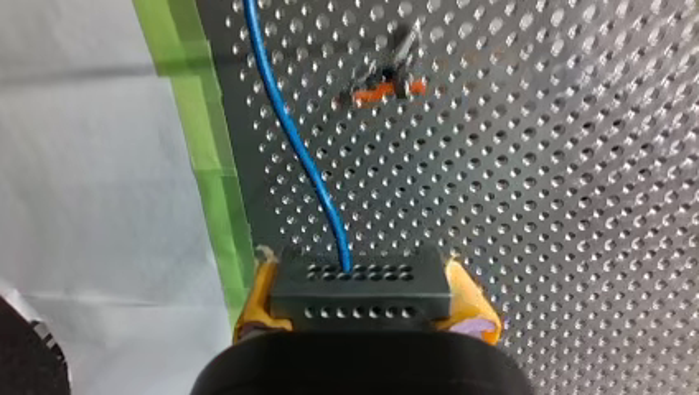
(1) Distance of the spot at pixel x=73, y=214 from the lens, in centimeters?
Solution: Approximately 50.3 centimeters.
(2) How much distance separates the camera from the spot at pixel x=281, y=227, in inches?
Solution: Approximately 17.7 inches.
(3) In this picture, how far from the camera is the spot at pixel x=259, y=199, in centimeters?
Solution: Approximately 43.9 centimeters.
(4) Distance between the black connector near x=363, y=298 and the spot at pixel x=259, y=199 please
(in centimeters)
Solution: Approximately 33.3 centimeters.
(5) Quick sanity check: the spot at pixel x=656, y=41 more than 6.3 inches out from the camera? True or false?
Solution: True.
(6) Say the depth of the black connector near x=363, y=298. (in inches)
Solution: Approximately 4.7 inches.
